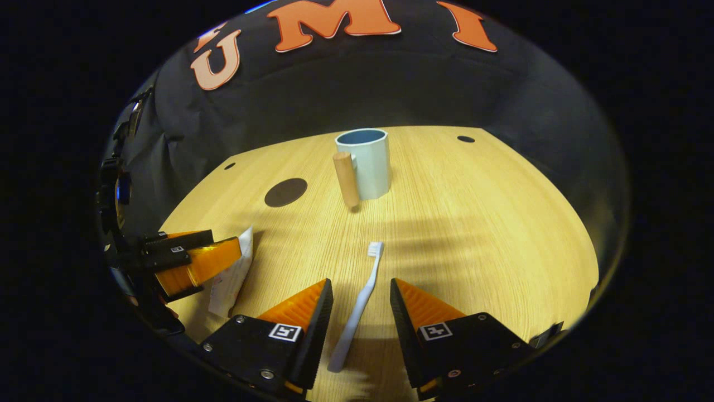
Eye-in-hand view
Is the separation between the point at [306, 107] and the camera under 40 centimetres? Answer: No.
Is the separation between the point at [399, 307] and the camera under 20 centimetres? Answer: Yes.
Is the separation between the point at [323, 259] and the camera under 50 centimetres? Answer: Yes.
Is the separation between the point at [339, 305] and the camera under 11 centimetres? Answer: No.
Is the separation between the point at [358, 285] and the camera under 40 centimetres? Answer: Yes.
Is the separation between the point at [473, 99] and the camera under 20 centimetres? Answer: No.
